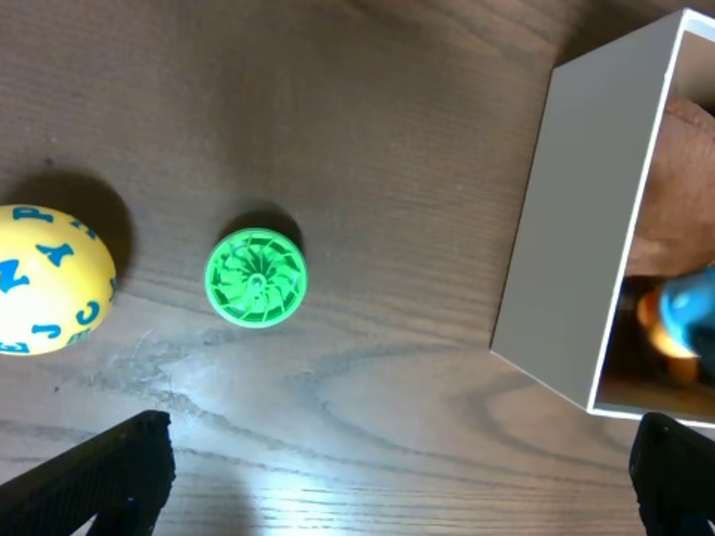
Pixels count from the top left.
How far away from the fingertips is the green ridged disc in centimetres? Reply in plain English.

Distance from the claw tips to the green ridged disc is estimated at 17.0 centimetres.

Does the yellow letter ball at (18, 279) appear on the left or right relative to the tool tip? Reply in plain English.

Relative to my fingers, the yellow letter ball at (18, 279) is on my left.

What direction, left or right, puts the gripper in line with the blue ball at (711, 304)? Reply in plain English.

The blue ball at (711, 304) lies to the gripper's right.

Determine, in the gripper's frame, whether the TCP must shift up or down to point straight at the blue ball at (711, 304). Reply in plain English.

To aim directly at the blue ball at (711, 304), the end effector must shift, in its own frame, down.

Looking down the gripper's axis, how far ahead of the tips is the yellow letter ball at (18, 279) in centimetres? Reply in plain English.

Depth-wise, along the approach, the yellow letter ball at (18, 279) lies in front of the fingers by 9.4 centimetres.

